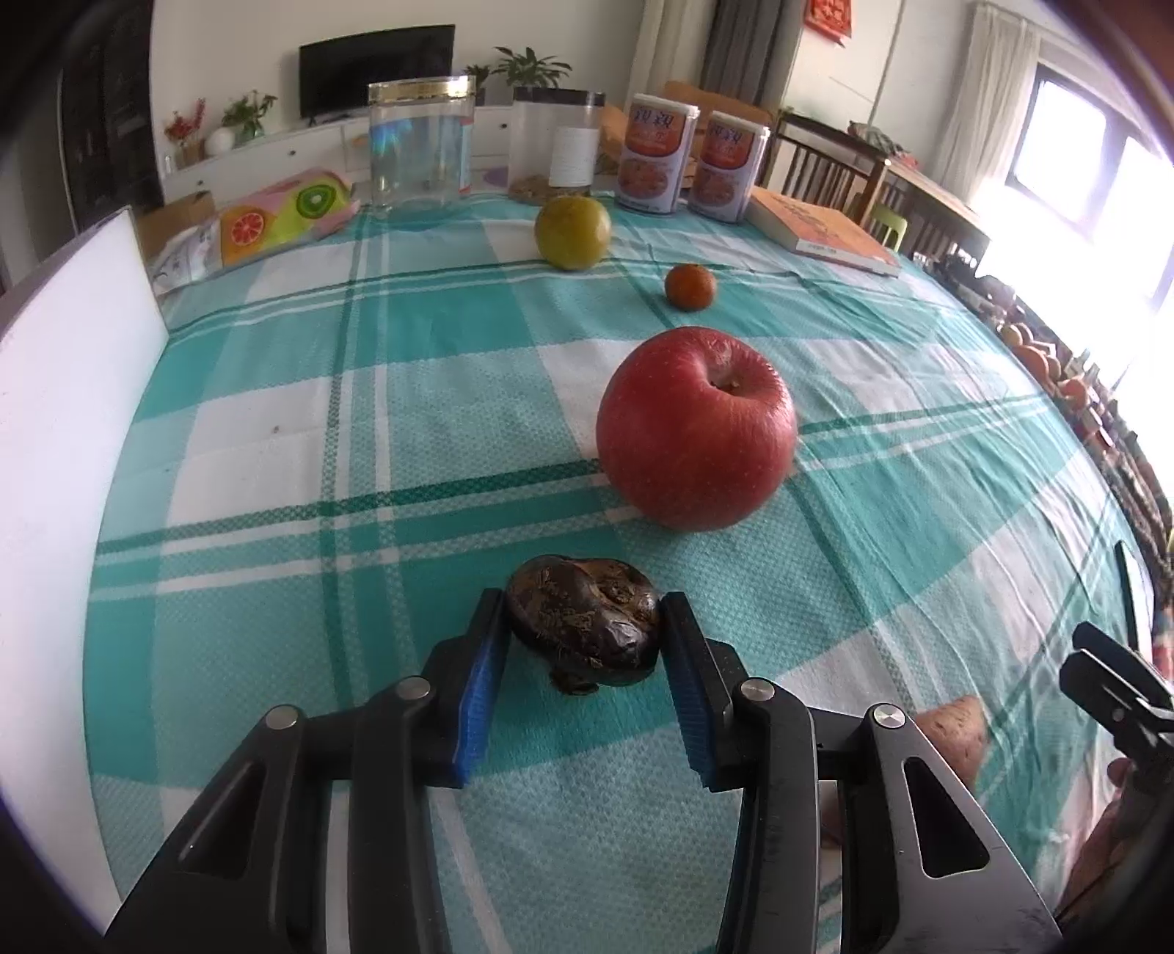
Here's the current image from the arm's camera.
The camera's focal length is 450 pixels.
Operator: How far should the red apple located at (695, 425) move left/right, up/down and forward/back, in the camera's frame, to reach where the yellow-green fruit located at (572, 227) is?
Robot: 3.7 cm to the left, 14.1 cm up, 12.3 cm forward
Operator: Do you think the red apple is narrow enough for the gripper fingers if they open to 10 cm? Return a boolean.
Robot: True
